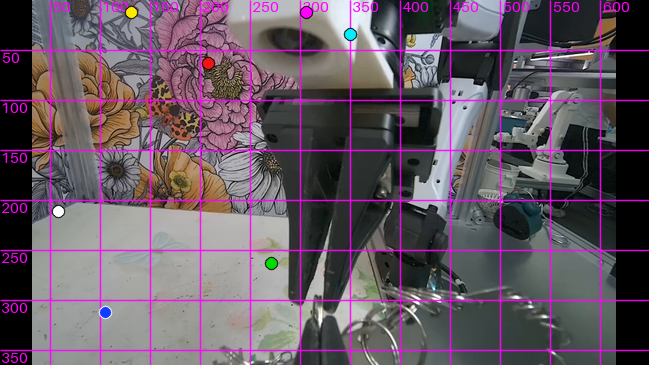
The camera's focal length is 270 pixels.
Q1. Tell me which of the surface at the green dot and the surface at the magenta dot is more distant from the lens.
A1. Probably the surface at the green dot.

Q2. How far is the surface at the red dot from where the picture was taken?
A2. Roughly 0.636 meters from the viewpoint.

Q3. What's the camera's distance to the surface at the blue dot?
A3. Somewhere near 0.372 meters.

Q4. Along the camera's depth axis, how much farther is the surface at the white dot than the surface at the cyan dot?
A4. 0.571 meters behind.

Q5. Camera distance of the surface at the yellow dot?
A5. It's roughly 0.600 meters from the lens.

